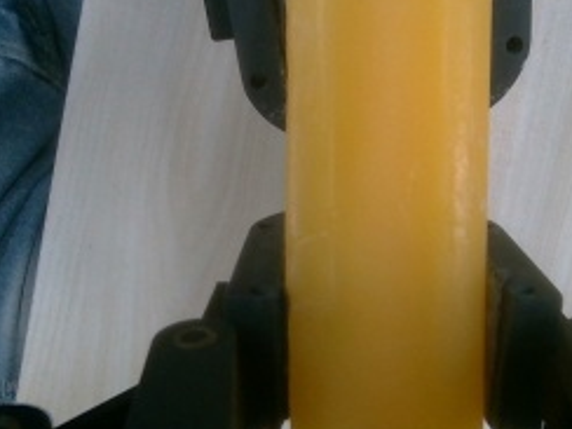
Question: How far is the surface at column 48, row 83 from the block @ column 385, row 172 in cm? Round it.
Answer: 25 cm.

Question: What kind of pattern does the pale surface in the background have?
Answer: Faint wood grain

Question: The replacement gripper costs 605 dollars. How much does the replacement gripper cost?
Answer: The replacement gripper costs 605 dollars.

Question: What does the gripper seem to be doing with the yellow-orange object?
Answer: Gripping or holding it

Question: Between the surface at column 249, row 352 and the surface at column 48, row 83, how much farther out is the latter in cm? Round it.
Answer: 20 cm.

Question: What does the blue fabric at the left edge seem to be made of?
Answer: Denim

